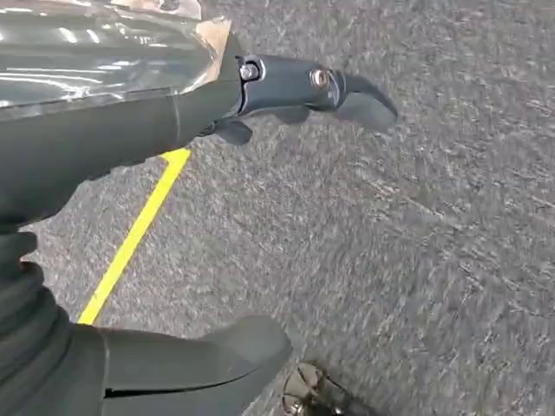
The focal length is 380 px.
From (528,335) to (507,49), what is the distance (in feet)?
1.077

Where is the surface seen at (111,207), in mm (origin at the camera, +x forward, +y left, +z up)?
(708, 304, 1)

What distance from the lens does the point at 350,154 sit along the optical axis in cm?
50.4

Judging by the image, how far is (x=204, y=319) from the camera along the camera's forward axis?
0.566m

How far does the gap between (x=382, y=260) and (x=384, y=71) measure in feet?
0.834

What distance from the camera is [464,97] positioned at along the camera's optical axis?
0.447 meters

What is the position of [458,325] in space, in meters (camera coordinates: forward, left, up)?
(0.407, -0.202, -0.131)

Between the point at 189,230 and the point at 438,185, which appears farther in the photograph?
the point at 189,230

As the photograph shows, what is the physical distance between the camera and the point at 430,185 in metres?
0.448

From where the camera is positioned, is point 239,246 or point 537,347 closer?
point 537,347

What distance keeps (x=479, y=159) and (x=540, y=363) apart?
0.226 meters

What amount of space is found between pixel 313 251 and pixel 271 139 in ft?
0.603

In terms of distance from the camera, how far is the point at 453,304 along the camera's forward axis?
41.2 centimetres

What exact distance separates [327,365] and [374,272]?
0.429 ft

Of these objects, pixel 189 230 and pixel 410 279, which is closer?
pixel 410 279

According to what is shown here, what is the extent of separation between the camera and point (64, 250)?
747mm

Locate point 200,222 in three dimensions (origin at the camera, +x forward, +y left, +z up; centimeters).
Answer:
(60.3, 12.0, -2.3)

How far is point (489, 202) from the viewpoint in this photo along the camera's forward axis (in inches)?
16.30

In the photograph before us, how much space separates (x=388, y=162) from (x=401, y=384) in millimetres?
268

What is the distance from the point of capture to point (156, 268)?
0.629 m

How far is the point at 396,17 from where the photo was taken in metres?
0.509
